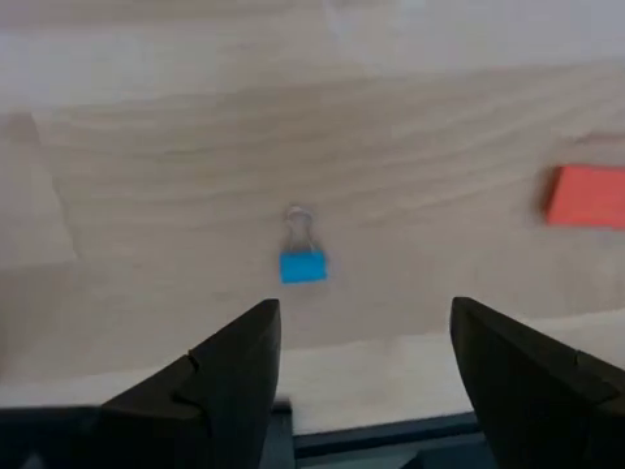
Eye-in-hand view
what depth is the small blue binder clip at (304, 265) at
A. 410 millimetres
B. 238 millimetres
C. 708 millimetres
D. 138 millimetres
D.
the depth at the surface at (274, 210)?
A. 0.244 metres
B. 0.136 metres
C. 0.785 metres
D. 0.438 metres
B.
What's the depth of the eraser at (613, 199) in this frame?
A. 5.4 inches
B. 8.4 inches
A.
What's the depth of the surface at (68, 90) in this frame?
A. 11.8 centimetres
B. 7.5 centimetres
A.
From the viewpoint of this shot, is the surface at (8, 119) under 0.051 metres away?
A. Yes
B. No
B.
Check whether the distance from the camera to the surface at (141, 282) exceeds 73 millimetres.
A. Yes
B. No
A.
